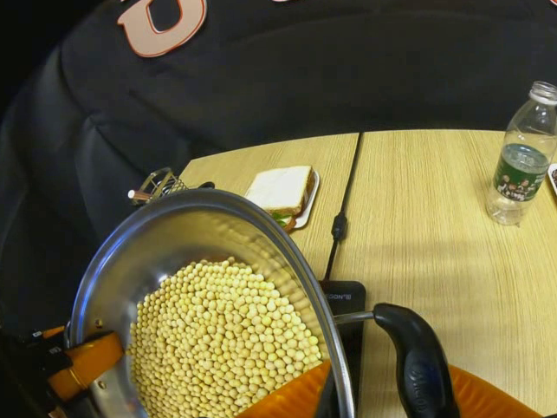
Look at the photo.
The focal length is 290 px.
In the real scene, point [287, 49] and point [249, 153] are separated by 24.8 centimeters, point to point.
Looking at point [422, 226] and point [249, 153], the one further back is point [249, 153].
Depth-wise, of point [411, 319] and point [287, 49], the nearer is point [411, 319].
From where the picture was taken, point [432, 139] is about 41.4 centimeters away.
The direct distance between point [232, 379] and point [422, 226] works out to 27.7 centimeters.
The estimated depth of point [249, 382] from the camera is 15.8 centimeters.
Seen from the camera, point [232, 379] lies at a depth of 16.5 centimeters.
As the crow flies, point [432, 139] to point [411, 319] is 42.3 centimeters.
